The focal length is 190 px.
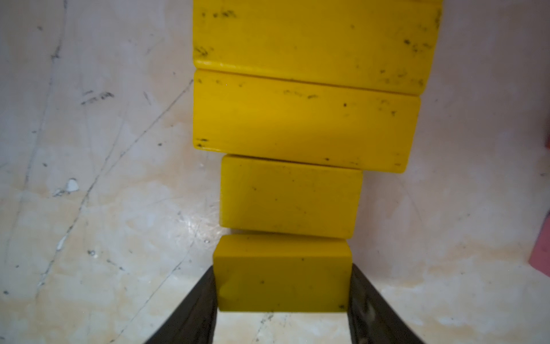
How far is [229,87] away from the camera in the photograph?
7.6 cm

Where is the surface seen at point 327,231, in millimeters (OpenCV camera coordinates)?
(25, 26, 90)

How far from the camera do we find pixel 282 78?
7.5 centimetres

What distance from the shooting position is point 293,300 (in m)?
0.09

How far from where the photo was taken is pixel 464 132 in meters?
0.10

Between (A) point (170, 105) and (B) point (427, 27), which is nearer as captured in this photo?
(B) point (427, 27)

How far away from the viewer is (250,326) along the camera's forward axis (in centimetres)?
11.4

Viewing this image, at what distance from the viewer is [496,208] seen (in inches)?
4.06

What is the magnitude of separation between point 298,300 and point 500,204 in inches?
4.62

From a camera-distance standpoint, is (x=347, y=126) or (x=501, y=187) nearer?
(x=347, y=126)

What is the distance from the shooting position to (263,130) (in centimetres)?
7.9

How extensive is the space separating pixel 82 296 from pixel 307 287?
0.424 ft

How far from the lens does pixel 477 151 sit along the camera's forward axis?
98 mm

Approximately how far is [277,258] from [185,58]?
0.312 feet

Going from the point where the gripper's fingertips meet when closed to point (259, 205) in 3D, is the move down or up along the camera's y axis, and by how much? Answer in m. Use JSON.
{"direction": "up", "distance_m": 0.036}

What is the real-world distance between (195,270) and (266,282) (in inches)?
1.83

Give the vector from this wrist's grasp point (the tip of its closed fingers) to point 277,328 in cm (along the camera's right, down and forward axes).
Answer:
(0.1, 3.7, 2.0)

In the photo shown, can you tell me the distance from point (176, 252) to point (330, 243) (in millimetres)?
83

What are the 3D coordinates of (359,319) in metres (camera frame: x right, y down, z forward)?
(0.036, 0.059, 0.083)

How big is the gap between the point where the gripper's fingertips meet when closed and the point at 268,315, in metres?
0.03

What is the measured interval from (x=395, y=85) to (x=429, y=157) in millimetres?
47

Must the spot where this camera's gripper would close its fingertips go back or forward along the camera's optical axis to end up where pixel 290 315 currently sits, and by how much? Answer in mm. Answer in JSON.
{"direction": "forward", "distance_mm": 18}

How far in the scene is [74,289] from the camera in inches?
4.33

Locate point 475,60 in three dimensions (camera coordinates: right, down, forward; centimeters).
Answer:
(9.4, -4.8, 9.1)

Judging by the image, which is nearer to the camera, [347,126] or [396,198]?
[347,126]
